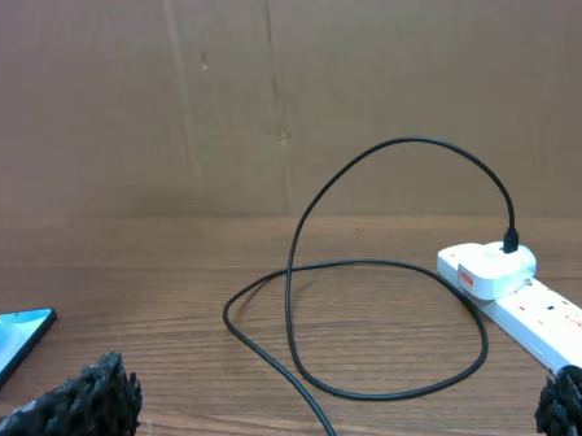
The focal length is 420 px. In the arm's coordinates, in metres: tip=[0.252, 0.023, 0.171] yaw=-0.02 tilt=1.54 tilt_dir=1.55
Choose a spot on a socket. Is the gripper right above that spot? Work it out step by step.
Socket: at (542, 318)
Going straight down, the gripper lands: below the picture
Error right in the picture ≈ 0.154 m
Error up in the picture ≈ 0.214 m
Picture right, in the arm's axes = (cos(yaw), sin(yaw)) = (cos(-0.02), sin(-0.02)) = (1.000, -0.020)
Picture up, in the arm's axes = (-sin(yaw), cos(yaw)) = (0.020, 1.000)
Move = error right × picture right + error up × picture up = 0.154 × (1.000, -0.020) + 0.214 × (0.020, 1.000) = (0.158, 0.211) m
Goal = tip + move = (0.252, 0.023) + (0.158, 0.211) = (0.410, 0.234) m
Length of the move = √(0.158² + 0.211²) = 0.264 m
Lined up (within 0.02 m)? 0.264 ≥ 0.02, so no
